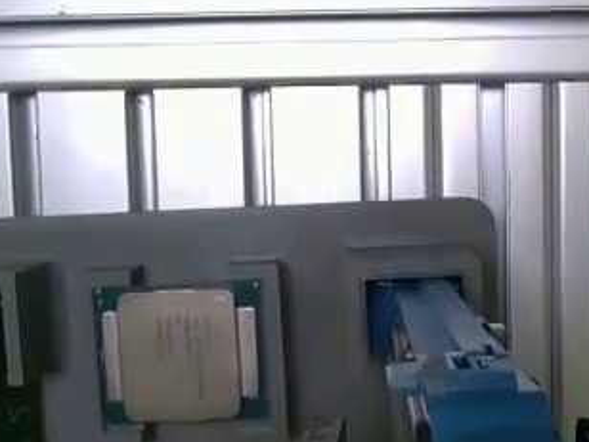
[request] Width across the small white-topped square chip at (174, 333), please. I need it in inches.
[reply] 1.4 inches, roughly.
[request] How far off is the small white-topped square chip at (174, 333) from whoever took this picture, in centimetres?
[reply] Looks like 24.1 centimetres.
